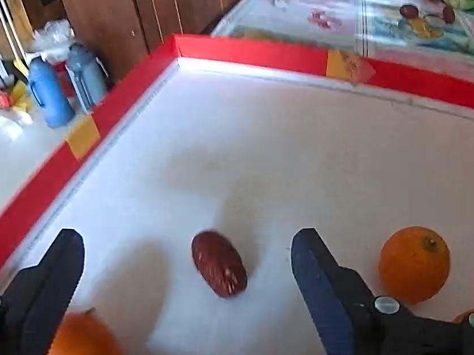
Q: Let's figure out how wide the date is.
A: ~1.9 cm
